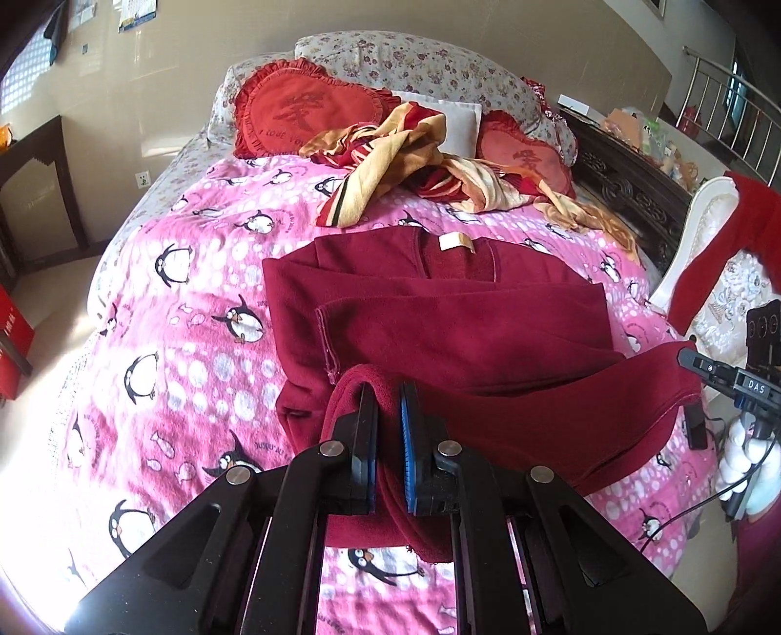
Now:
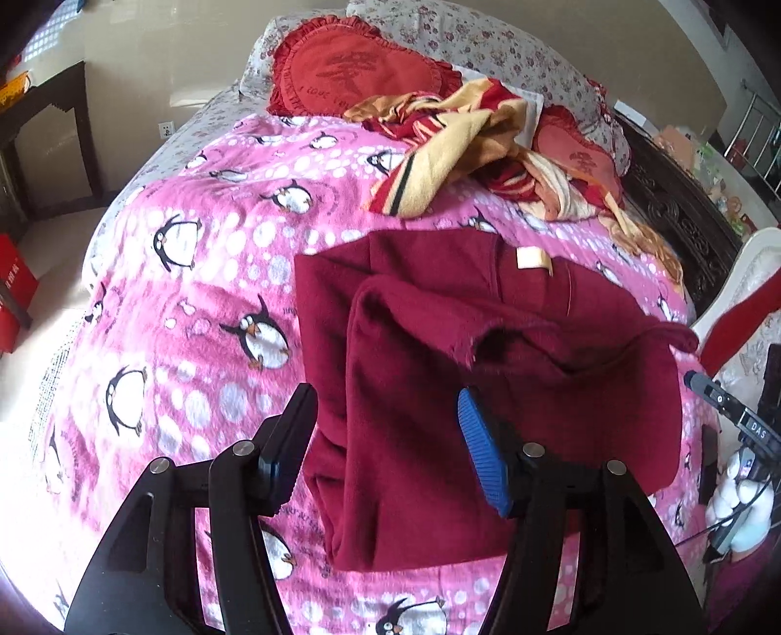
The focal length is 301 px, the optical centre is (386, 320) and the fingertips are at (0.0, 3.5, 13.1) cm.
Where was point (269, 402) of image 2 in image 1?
[250, 365]
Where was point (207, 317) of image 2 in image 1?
[202, 312]
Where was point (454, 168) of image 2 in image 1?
[380, 182]
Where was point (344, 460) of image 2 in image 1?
[307, 396]
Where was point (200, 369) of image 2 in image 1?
[198, 346]
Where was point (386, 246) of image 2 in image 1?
[328, 246]
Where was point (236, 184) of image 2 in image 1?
[215, 218]
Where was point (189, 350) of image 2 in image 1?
[190, 335]
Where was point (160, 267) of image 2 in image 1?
[162, 285]
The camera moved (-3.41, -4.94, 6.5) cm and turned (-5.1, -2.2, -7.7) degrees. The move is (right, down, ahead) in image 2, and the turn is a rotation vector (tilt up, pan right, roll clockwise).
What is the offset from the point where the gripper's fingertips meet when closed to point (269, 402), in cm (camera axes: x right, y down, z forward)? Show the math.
Same point in image 1: (250, 365)
Lens distortion: small
Corrected for the turn = (250, 365) rotated by (5.1, 2.2, 7.7) degrees = (262, 320)
Shift in y = 320 - 402 = -82 px
Pixels from centre = 320 - 320 = 0 px
Depth = (focal length · move down - pixels from centre · move ahead) / shift = (301 · (-4.94) - 0 · 6.5) / (-82) = (-1486.94 - 0) / (-82) = -1486.94 / (-82) = 18.1 cm
Right of the camera ≈ -7.7 cm
Down from the camera ≈ 5.4 cm
From the fingertips = (right, down, depth) - fingertips = (-7.7, 5.4, 18.1) - (0.0, 3.5, 13.1) = (-7.7, 1.9, 5.0) cm
Between the fingers? no
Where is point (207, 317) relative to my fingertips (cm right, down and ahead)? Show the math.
Same point in image 1: (202, 312)
Lens distortion: too large to triangulate
Depth ≈ 18.5 cm
Right of the camera ≈ -12.6 cm
Down from the camera ≈ -0.2 cm
From the fingertips = (right, down, depth) - fingertips = (-12.6, -0.2, 18.5) - (0.0, 3.5, 13.1) = (-12.6, -3.7, 5.4) cm
Between the fingers? no
